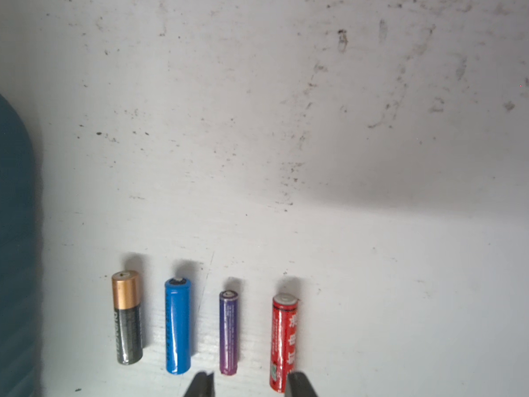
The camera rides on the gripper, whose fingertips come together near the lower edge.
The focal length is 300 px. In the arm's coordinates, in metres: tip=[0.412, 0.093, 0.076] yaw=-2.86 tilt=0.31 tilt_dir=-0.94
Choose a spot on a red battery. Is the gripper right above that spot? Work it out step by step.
Red battery: at (284, 314)
Spot straight below the gripper: (257, 296)
Error right in the picture ≈ 0.015 m
Error up in the picture ≈ -0.003 m
Picture right, in the arm's axes = (cos(yaw), sin(yaw)) = (cos(-2.86), sin(-2.86)) = (-0.961, -0.278)
Picture up, in the arm's axes = (-sin(yaw), cos(yaw)) = (0.278, -0.961)
Move = error right * picture right + error up * picture up = 0.015 * (-0.961, -0.278) + (-0.003) * (0.278, -0.961) = (-0.015, -0.001) m
Target = tip + move = (0.412, 0.093) + (-0.015, -0.001) = (0.397, 0.092) m
Distance to move = sqrt((-0.015)^2 + (-0.001)^2) = 0.015 m
Lined up (within 0.02 m)? 0.015 < 0.02, so yes
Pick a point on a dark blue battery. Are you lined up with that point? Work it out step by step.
Dark blue battery: at (178, 286)
Spot straight below the gripper: (257, 296)
Error right in the picture ≈ -0.040 m
Error up in the picture ≈ 0.008 m
Picture right, in the arm's axes = (cos(yaw), sin(yaw)) = (cos(-2.86), sin(-2.86)) = (-0.961, -0.278)
Picture up, in the arm's axes = (-sin(yaw), cos(yaw)) = (0.278, -0.961)
Move = error right * picture right + error up * picture up = -0.040 * (-0.961, -0.278) + 0.008 * (0.278, -0.961) = (0.041, 0.003) m
Target = tip + move = (0.412, 0.093) + (0.041, 0.003) = (0.453, 0.096) m
Distance to move = sqrt(0.041^2 + 0.003^2) = 0.041 m
Lined up (within 0.02 m)? 0.041 >= 0.02, so no
